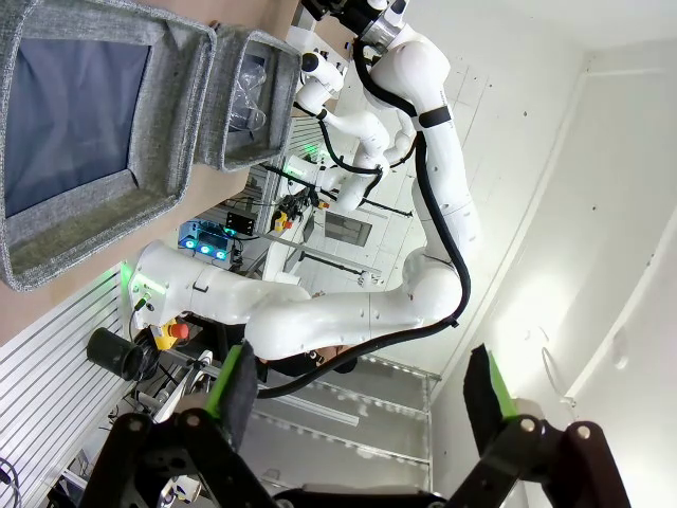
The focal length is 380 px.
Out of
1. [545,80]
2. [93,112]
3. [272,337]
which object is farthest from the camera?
[545,80]

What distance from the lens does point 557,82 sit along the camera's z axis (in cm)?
287.3

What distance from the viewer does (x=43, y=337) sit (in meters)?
0.500

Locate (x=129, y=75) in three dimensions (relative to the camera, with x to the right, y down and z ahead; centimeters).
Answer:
(-23.8, -20.3, 34.6)

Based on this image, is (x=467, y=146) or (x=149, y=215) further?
(x=467, y=146)

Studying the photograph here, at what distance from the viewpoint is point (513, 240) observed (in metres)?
3.566

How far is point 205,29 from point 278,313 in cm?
52.8

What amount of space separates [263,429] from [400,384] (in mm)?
1697

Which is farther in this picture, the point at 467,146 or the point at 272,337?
the point at 467,146

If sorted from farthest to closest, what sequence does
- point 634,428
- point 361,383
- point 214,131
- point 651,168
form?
point 361,383 → point 651,168 → point 634,428 → point 214,131

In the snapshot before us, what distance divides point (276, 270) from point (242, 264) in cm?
42.3

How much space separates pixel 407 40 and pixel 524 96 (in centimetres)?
302.5

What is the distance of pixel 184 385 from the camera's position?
1.024 meters

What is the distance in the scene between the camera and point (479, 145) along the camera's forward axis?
3286 millimetres

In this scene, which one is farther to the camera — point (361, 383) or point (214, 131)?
point (361, 383)

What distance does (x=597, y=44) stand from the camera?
7.847 feet

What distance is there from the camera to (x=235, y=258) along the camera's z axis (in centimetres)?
243.7

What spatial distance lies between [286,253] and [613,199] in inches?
85.97

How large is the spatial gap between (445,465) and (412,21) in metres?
4.102

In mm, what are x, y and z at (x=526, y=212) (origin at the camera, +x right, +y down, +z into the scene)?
(1763, -451, 3422)

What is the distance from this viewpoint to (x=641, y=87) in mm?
1875

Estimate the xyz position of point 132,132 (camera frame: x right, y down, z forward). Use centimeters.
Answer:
(-25.4, -15.1, 39.7)

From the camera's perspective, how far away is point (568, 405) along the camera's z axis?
2.007 metres
